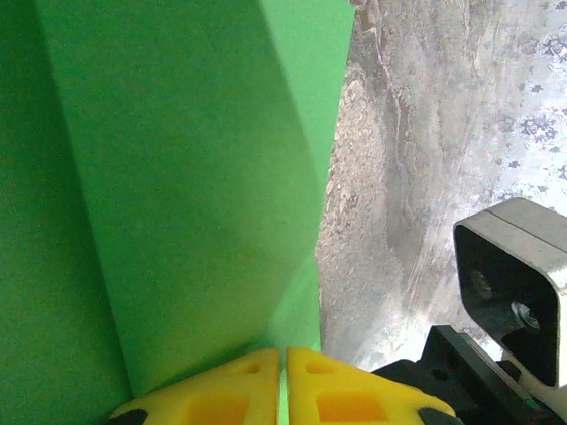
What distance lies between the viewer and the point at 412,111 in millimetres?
158

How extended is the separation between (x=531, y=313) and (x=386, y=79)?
8.1 centimetres

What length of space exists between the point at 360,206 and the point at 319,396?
79 millimetres

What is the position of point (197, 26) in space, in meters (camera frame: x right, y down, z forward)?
(-0.013, -0.027, 0.058)

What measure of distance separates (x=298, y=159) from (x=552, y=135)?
643mm

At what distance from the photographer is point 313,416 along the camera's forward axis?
0.197 ft

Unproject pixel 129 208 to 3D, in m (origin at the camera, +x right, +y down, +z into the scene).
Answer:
(-0.022, 0.000, 0.056)

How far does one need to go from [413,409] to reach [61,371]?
53mm

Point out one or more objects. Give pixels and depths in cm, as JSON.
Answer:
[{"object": "paper", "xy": [180, 180], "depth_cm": 6.3}]

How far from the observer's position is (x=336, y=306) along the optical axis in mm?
143

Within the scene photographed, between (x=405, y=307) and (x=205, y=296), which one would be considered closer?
(x=205, y=296)

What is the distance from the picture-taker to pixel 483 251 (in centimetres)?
11.9

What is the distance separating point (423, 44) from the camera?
0.483 feet

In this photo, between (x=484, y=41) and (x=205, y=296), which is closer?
(x=205, y=296)

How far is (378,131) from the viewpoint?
5.22 inches

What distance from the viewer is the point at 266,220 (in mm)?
85

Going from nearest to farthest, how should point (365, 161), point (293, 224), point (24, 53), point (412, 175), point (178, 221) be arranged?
point (24, 53) < point (178, 221) < point (293, 224) < point (365, 161) < point (412, 175)

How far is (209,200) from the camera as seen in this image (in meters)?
0.07
